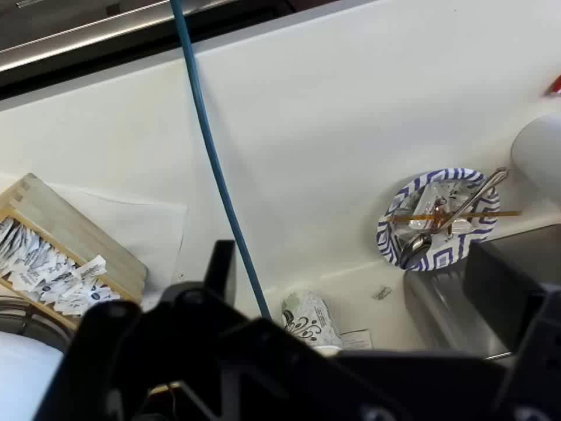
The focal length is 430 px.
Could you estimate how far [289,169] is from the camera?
0.487 m

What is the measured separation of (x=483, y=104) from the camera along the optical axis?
0.475m

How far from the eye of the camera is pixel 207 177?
18.82 inches

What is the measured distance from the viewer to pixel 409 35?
1.377 feet

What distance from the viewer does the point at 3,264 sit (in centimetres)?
41.9

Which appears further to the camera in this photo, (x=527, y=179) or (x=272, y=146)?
(x=527, y=179)

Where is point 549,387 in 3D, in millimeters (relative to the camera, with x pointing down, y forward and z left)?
(31, 76, -47)

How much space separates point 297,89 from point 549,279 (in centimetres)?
38.9

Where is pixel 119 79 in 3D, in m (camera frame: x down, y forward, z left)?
(-0.125, 0.405, 0.153)

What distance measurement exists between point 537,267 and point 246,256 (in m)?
0.380

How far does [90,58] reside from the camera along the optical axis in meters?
0.418

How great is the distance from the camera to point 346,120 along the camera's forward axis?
0.461m

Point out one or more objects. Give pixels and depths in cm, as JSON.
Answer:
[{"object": "cup", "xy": [310, 318], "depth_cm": 54.4}]

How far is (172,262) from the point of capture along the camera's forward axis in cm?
54.2

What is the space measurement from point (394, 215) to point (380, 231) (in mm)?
26

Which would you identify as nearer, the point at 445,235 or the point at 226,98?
the point at 226,98

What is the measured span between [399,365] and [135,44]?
41.3 cm

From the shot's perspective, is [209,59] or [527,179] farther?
[527,179]
